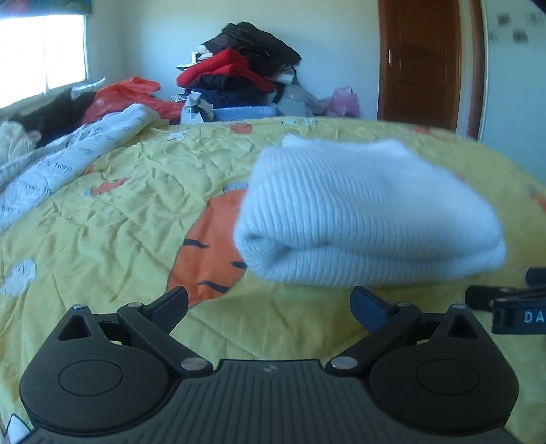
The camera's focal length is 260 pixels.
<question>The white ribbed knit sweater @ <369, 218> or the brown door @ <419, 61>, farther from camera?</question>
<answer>the brown door</answer>
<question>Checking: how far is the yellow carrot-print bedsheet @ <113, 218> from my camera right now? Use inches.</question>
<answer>10.5 in</answer>
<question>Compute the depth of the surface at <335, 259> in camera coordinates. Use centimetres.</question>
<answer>16.5 cm</answer>
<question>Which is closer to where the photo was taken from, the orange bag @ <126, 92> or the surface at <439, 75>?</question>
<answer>the orange bag @ <126, 92></answer>
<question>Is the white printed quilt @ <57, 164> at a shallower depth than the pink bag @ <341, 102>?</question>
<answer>yes</answer>
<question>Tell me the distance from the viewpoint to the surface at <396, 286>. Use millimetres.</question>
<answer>172 mm</answer>
